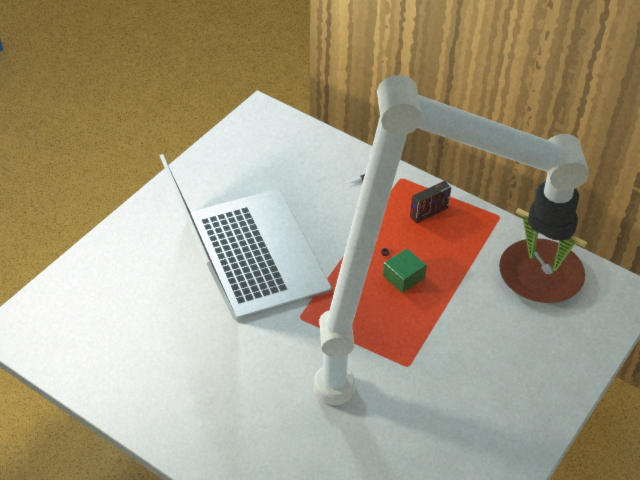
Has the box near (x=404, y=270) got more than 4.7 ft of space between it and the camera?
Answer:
Yes
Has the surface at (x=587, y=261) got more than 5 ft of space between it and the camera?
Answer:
Yes
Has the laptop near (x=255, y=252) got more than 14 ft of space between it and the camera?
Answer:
No
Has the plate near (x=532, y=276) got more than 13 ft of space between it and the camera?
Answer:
No
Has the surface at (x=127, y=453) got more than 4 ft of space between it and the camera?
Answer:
Yes
